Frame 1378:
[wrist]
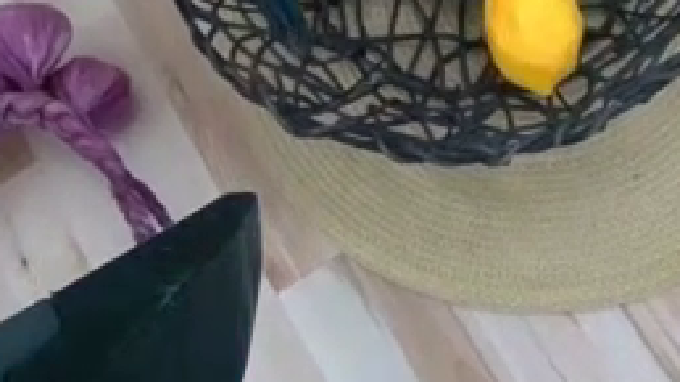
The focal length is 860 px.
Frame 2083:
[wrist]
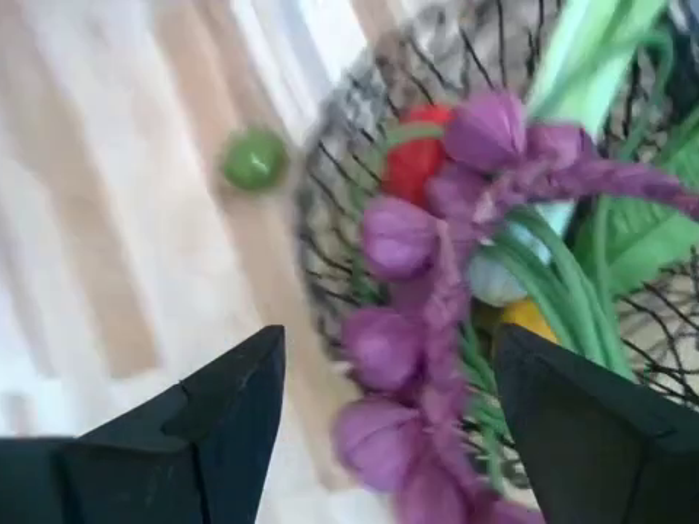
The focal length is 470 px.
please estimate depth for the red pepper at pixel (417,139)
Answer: approximately 12.4 inches
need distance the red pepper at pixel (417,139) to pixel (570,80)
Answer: approximately 3.8 inches
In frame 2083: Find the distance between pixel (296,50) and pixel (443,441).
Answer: approximately 13.3 inches
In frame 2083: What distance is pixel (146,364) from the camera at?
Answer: approximately 15.0 inches
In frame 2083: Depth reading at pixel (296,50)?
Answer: approximately 16.1 inches
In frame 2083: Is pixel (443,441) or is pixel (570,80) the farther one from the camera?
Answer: pixel (570,80)
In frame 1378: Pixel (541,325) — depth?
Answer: approximately 18.2 inches
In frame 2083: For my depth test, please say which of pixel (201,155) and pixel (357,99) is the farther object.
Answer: pixel (201,155)
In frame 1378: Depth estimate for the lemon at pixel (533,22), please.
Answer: approximately 16.4 inches
